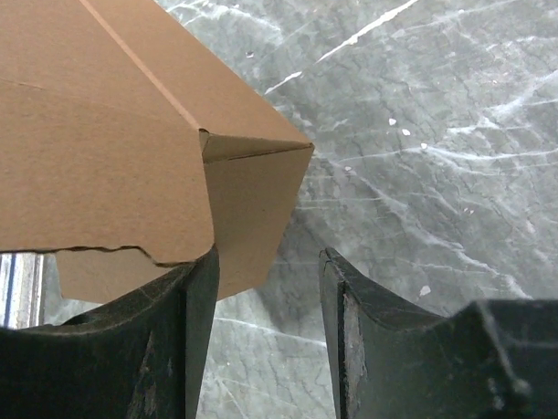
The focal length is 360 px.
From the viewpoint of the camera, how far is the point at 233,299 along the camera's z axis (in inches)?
9.00

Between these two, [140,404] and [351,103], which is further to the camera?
[351,103]

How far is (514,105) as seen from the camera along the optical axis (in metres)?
0.168

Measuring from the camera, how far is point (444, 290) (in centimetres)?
16.5

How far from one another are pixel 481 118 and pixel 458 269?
2.98 inches

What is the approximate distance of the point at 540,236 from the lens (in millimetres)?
150

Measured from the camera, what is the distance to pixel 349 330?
0.095 metres

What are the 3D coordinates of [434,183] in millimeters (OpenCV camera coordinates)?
(78, -13, 180)

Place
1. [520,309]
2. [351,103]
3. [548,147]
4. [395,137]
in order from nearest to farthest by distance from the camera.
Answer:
[520,309] → [548,147] → [395,137] → [351,103]

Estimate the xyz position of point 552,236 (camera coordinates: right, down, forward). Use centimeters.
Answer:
(11.4, 1.1, 14.8)

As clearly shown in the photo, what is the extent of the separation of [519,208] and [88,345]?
0.172 meters

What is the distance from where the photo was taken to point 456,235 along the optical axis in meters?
0.168

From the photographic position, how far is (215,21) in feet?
1.038

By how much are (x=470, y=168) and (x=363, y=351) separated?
128mm

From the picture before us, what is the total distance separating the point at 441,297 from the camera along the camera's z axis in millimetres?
165

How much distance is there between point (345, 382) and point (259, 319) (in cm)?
12.0

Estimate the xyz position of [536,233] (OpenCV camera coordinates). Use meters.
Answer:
(0.110, 0.010, 0.151)

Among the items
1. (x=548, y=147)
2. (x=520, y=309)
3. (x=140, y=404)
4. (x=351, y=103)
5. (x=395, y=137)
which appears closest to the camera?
(x=520, y=309)

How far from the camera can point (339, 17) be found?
0.240 meters

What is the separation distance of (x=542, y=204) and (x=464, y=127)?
5.1 cm

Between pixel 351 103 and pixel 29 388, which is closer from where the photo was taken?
pixel 29 388

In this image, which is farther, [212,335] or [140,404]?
[212,335]

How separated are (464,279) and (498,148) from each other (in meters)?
0.064
